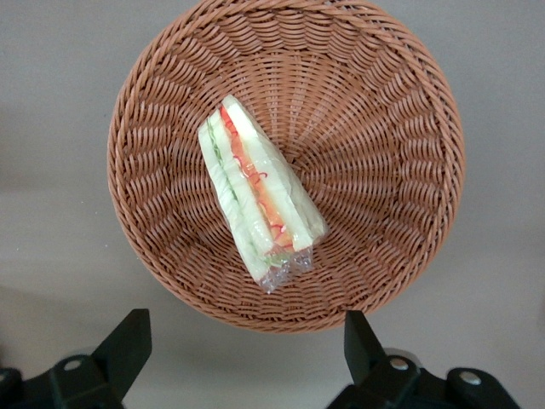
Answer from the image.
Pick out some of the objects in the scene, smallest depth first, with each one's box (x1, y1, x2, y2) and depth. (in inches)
wrapped sandwich: [198, 95, 328, 292]; 8.6 in
brown wicker basket: [108, 0, 464, 332]; 11.5 in

